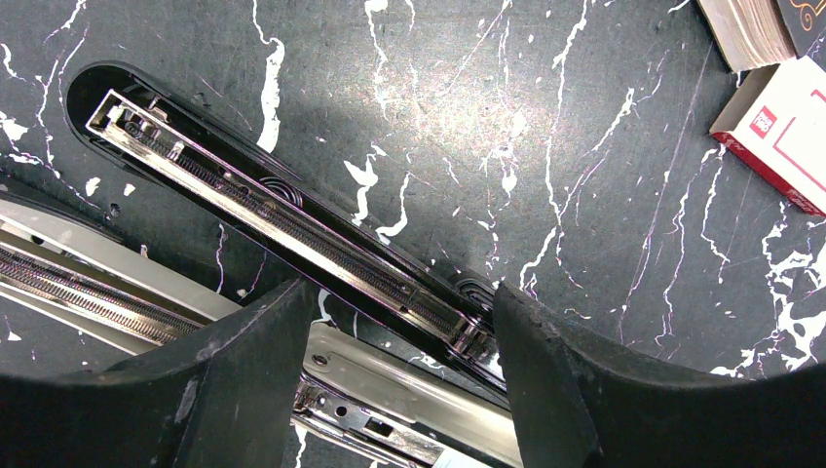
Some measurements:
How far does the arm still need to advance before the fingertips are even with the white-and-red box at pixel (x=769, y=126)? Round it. 0.06 m
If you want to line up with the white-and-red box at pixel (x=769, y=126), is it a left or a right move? right
